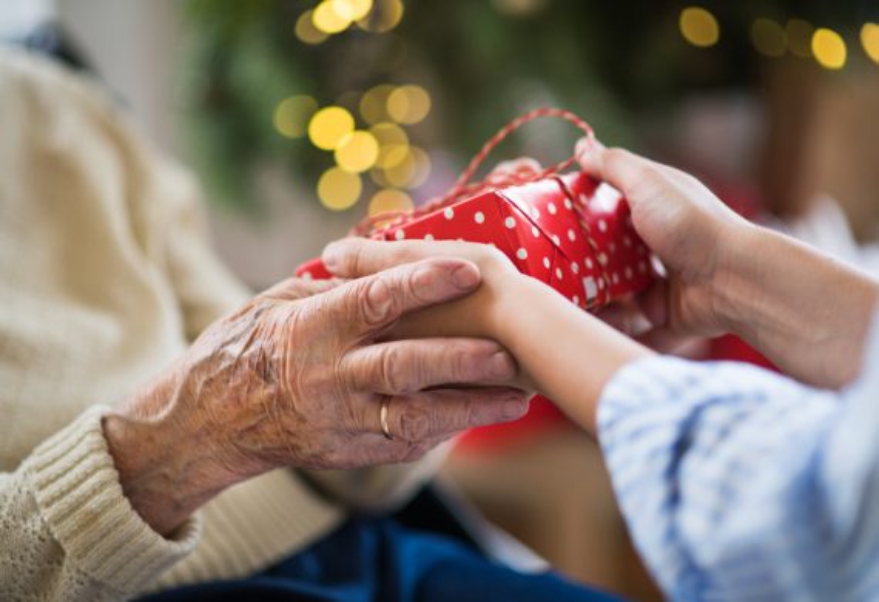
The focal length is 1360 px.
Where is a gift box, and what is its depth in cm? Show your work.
Pixel: (543, 236)
Endpoints: (299, 267), (645, 246)
Span in the image = √((645 − 299)² + (267 − 246)²) = 347 px
Actual span ≈ 17.0 cm
Distance from the camera = focal length × actual span / span in the image = 1360 × 17.0 / 347 = 66.6 cm
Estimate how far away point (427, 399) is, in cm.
62.1
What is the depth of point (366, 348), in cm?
60.8
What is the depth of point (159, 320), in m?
0.82
